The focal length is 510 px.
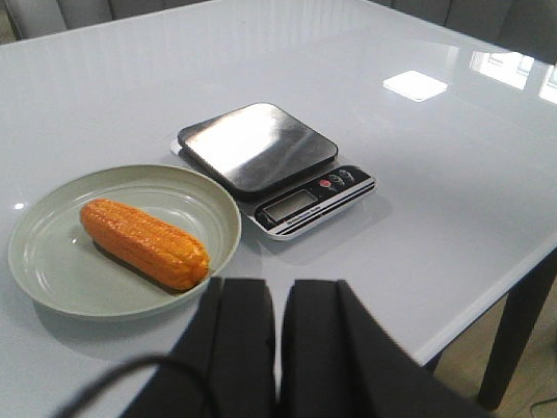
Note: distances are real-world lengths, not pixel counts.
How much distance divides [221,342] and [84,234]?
1.371ft

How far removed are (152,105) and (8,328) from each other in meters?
0.371

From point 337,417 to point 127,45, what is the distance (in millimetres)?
866

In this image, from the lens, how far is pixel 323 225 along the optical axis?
51.2cm

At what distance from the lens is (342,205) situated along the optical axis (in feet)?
1.636

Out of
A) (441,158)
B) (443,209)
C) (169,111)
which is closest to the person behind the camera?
(443,209)

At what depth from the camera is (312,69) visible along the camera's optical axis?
31.43 inches

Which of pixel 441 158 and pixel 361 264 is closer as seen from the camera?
pixel 361 264

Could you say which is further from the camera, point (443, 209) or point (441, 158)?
point (441, 158)

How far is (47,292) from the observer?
1.361 feet

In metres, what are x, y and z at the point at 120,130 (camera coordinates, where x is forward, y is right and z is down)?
(0.637, -0.198, -0.098)

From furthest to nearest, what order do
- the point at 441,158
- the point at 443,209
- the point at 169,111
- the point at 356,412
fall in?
the point at 169,111, the point at 441,158, the point at 443,209, the point at 356,412

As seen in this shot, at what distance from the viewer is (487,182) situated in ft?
1.898

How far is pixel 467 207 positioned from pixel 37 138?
0.503m

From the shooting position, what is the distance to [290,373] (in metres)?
0.086

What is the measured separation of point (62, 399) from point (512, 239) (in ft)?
1.378

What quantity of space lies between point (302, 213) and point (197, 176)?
0.115 metres

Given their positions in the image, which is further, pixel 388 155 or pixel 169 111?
pixel 169 111

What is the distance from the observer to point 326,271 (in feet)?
1.518

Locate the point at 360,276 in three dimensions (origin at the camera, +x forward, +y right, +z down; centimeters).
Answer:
(46.1, 7.4, 6.0)

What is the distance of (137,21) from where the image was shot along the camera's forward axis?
3.056 feet

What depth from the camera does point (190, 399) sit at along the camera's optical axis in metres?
0.073

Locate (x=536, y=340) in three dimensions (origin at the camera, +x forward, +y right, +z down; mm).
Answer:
(1372, 685, 348)
